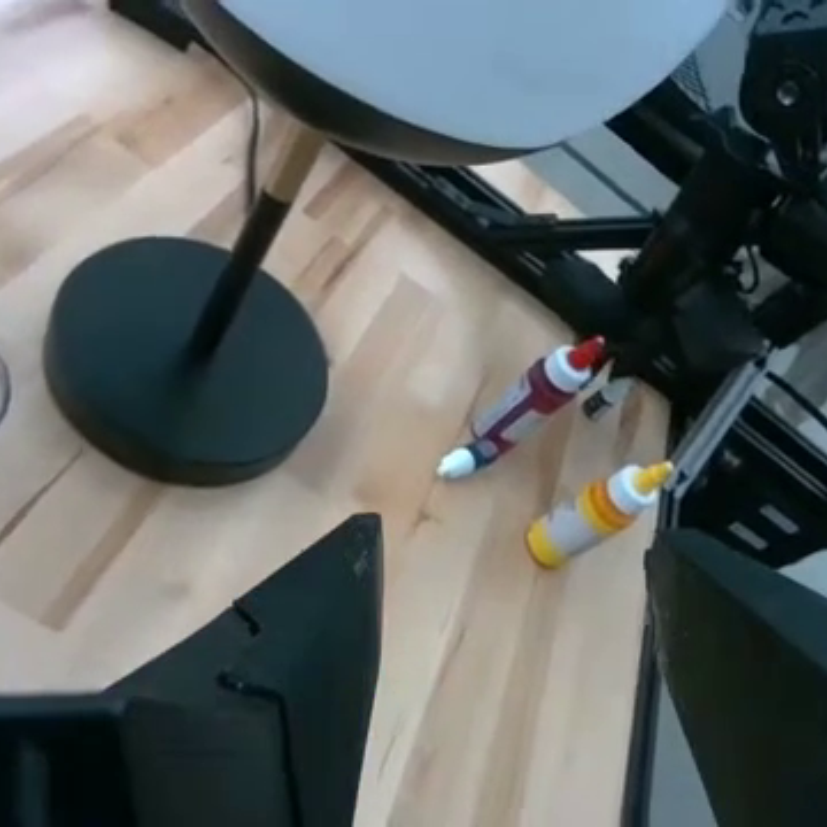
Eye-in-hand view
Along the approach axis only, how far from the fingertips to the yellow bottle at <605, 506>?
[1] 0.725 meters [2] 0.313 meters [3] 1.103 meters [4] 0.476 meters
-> [2]
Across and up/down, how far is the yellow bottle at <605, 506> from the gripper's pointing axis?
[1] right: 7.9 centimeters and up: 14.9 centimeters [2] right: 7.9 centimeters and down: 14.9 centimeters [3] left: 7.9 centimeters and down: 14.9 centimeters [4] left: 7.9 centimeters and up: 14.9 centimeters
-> [2]
